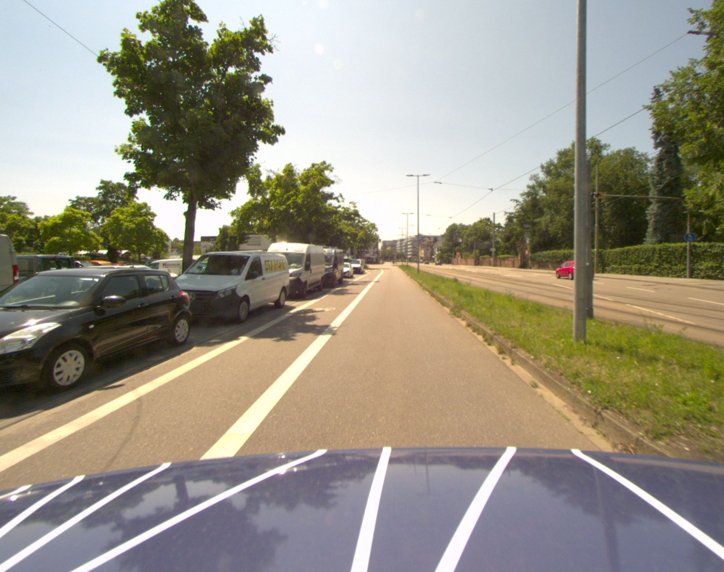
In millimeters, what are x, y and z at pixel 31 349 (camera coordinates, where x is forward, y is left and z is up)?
(4617, 3805, -714)

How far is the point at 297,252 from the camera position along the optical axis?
1676 centimetres

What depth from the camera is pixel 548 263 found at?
150ft

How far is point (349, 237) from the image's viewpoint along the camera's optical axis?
49369 millimetres

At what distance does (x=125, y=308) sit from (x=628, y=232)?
56.5 meters

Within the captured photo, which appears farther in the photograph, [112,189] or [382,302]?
[112,189]

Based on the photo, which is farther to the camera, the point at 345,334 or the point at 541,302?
the point at 541,302

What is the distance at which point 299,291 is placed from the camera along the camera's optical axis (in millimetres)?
15566

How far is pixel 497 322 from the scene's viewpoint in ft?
26.7

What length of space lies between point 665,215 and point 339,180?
85.4 ft

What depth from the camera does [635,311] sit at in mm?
11593

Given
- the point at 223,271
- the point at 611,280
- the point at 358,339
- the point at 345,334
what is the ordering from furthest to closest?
the point at 611,280 → the point at 223,271 → the point at 345,334 → the point at 358,339

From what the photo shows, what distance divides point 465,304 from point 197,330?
735 centimetres

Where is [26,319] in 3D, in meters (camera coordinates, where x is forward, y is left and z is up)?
(5.09, 4.28, -0.42)

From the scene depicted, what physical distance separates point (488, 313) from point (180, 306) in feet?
23.1

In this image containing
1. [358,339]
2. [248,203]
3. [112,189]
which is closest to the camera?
[358,339]

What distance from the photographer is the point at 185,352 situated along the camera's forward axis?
7.48 m

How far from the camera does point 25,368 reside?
4503mm

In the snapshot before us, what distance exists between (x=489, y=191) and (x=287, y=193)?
38.2 ft

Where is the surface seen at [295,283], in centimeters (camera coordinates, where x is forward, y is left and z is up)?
(1564, 271, 15)

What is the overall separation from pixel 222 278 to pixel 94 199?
5678 centimetres

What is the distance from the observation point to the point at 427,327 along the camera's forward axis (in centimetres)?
906

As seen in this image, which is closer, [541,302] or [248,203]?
[541,302]
